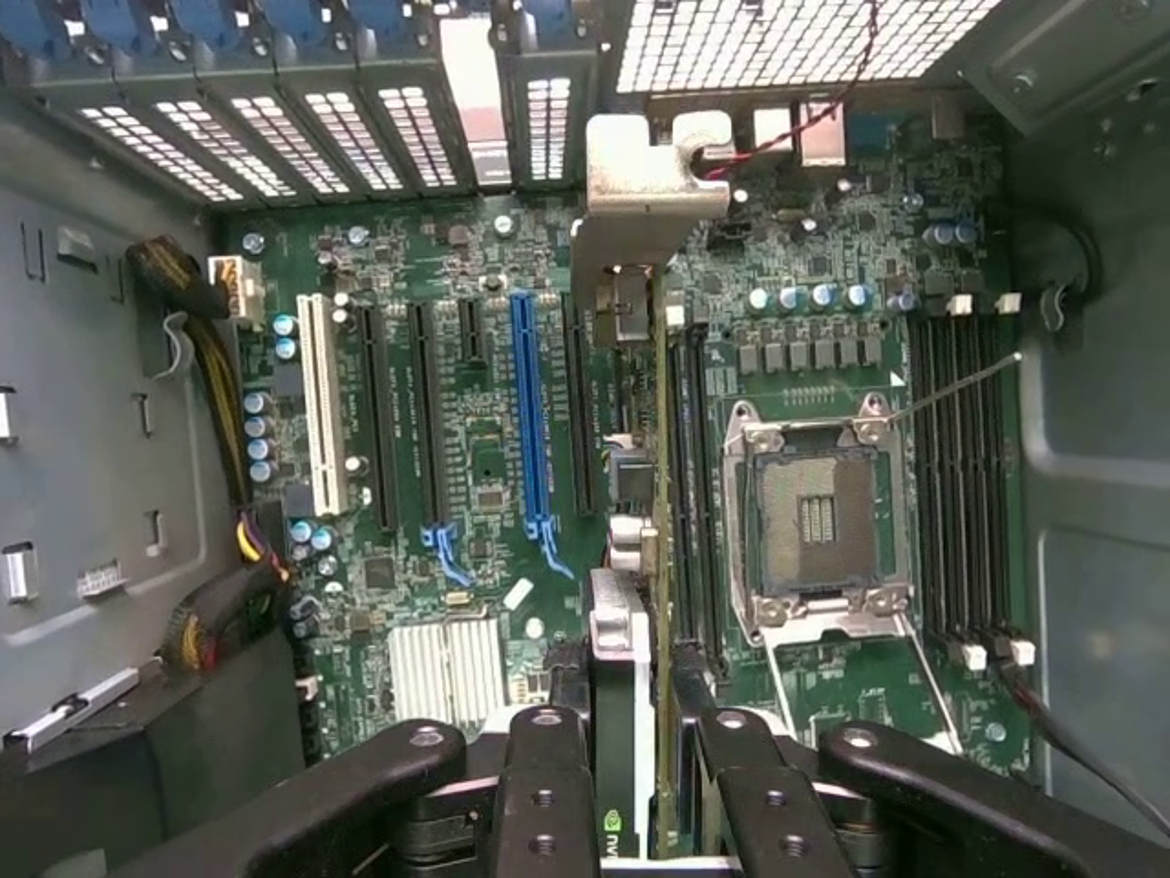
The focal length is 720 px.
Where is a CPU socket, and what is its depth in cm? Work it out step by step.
Position in the image: (814, 489)
Opposite edges: (809, 421), (821, 635)
Span in the image = √((821 - 809)² + (635 - 421)²) = 214 px
Actual span ≈ 8.7 cm
Distance = focal length × actual span / span in the image = 720 × 8.7 / 214 = 29.3 cm
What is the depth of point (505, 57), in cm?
18.6
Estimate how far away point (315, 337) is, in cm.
27.7
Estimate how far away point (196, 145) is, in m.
0.220
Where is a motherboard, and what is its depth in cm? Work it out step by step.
Position in the image: (452, 449)
Opposite edges: (253, 464), (1017, 441)
Span in the image = √((1017 - 253)² + (464 - 441)²) = 764 px
Actual span ≈ 31.5 cm
Distance = focal length × actual span / span in the image = 720 × 31.5 / 764 = 29.7 cm
